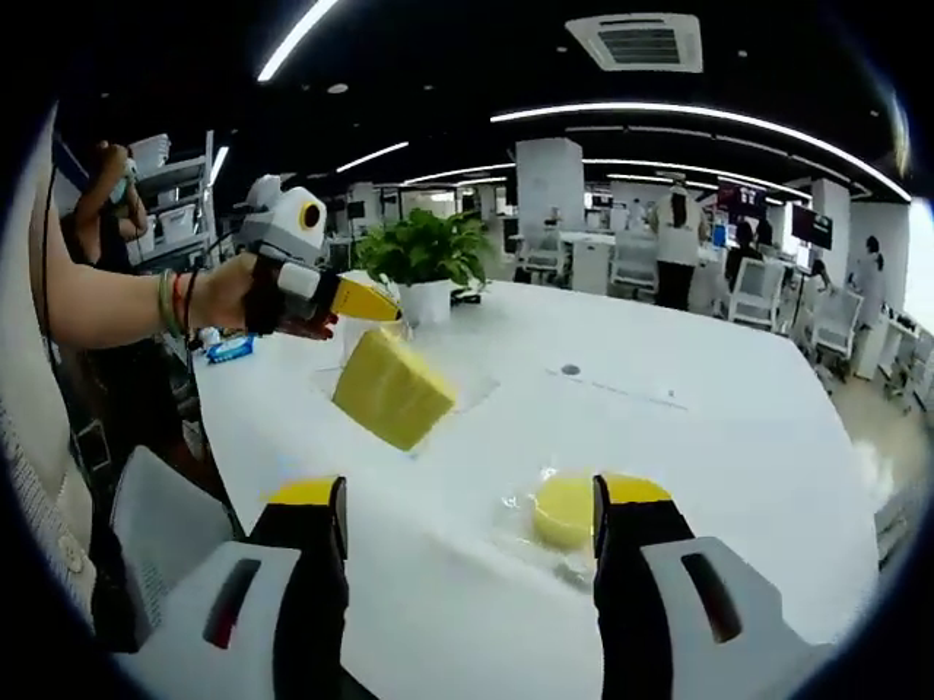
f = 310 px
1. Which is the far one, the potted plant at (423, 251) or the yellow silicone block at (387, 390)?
the potted plant
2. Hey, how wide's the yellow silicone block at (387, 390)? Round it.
8 centimetres
